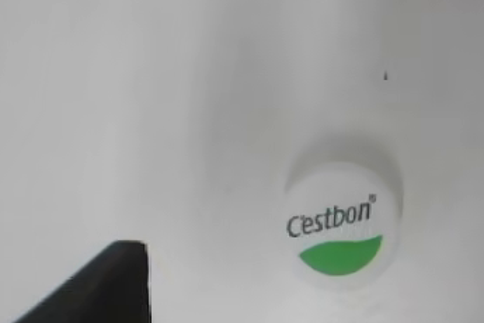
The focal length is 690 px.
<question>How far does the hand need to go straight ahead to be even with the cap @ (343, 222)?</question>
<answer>About 46 mm, forward only.</answer>
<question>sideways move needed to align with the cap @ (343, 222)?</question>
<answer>Probably 5 mm to the right.</answer>
